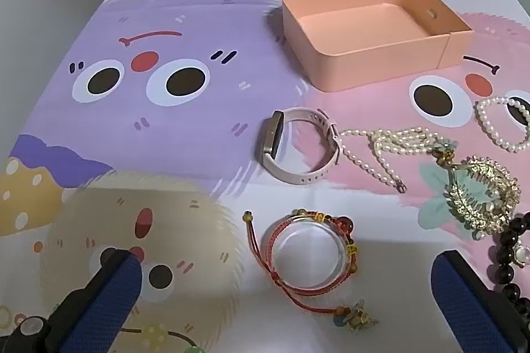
For my lab report, what is the width of the watch?
A. 6 centimeters
B. 10 centimeters
C. 3 centimeters
D. 4 centimeters
A
Distance from camera: which is greater, the watch or the peach box?
A. the peach box
B. the watch
A
